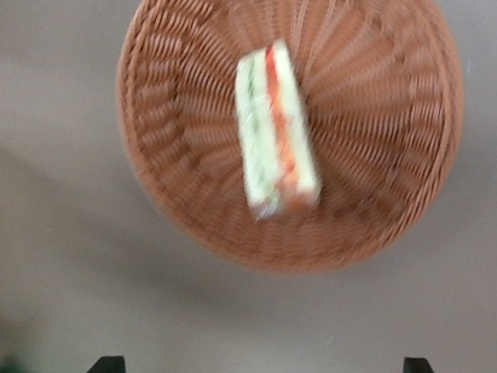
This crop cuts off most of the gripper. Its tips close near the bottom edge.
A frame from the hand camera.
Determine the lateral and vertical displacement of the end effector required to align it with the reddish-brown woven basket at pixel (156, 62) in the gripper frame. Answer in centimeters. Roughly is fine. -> left 12 / up 14
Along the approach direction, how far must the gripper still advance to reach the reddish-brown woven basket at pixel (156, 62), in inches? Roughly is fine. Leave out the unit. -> 11
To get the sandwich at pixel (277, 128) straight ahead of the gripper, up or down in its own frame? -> up
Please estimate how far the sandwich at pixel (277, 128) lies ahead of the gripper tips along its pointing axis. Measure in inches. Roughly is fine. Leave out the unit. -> 8
